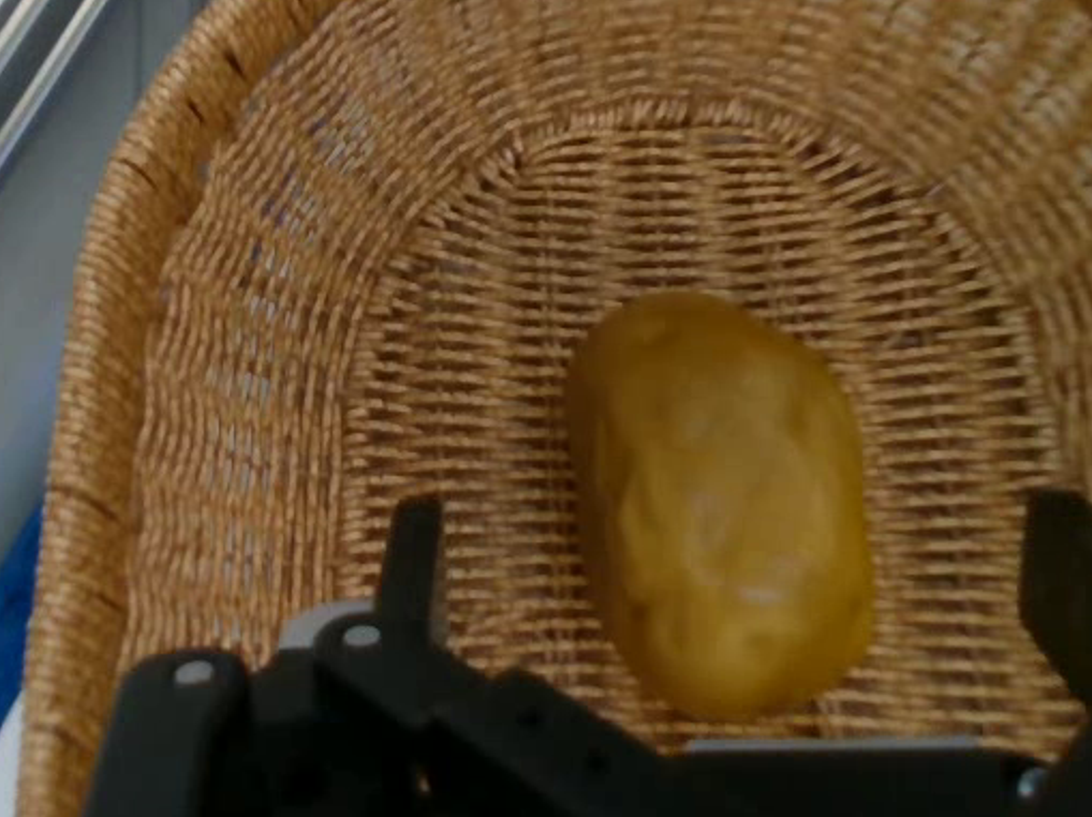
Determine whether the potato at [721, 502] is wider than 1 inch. Yes.
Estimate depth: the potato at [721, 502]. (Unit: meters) ~0.261 meters.
